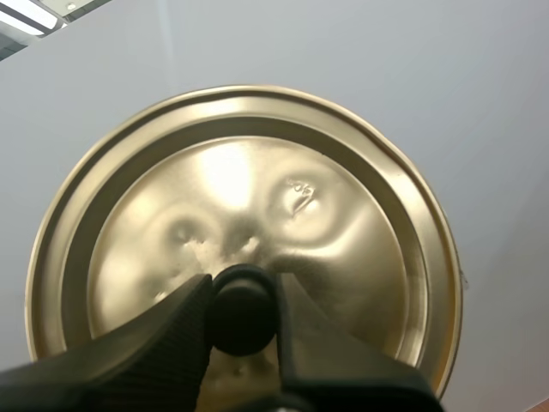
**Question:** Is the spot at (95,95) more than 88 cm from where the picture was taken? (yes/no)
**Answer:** no

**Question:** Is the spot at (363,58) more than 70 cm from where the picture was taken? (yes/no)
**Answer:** no

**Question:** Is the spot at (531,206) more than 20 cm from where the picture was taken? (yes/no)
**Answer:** yes

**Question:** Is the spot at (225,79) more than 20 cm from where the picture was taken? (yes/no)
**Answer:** yes

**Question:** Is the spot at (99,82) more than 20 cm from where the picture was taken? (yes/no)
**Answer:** yes

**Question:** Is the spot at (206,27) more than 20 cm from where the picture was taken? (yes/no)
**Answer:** yes

